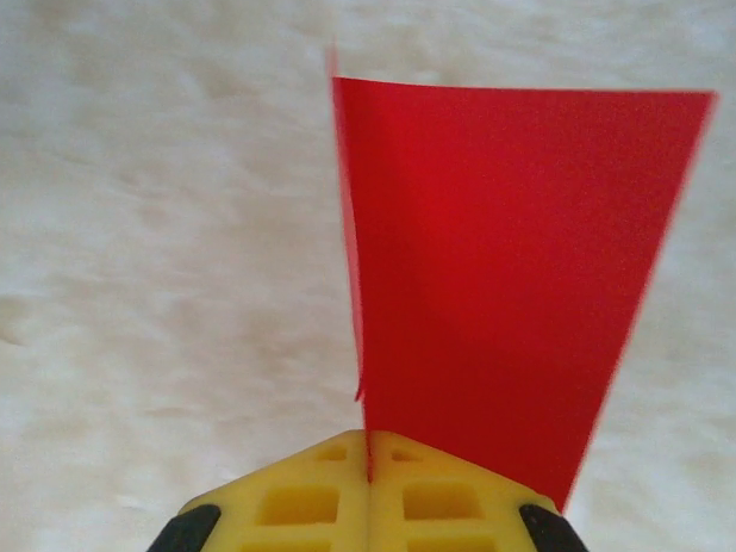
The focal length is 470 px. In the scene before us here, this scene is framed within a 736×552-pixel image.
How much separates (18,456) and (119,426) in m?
0.05

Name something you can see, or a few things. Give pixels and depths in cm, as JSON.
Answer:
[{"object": "table", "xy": [161, 225], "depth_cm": 28.4}]

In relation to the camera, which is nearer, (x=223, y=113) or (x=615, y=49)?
(x=223, y=113)

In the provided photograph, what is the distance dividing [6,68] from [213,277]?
8.03 inches

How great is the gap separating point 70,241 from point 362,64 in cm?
22.2

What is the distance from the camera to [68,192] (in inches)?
11.22

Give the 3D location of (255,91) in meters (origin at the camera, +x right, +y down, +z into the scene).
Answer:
(-0.076, -0.125, 0.316)

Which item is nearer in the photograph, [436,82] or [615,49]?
[436,82]

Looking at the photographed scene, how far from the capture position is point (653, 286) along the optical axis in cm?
30.1

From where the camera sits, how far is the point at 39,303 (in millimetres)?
265

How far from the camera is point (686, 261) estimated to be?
0.31 meters

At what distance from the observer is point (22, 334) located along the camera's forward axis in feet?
0.85

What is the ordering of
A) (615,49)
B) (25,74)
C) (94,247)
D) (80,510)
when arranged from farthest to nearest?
(615,49) → (25,74) → (94,247) → (80,510)

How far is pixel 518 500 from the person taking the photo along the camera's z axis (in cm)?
6.5

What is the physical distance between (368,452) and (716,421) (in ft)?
0.97

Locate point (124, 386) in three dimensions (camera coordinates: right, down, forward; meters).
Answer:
(-0.135, 0.061, 0.256)

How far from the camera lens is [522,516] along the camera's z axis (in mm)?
61

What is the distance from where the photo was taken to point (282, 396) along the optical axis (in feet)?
0.86
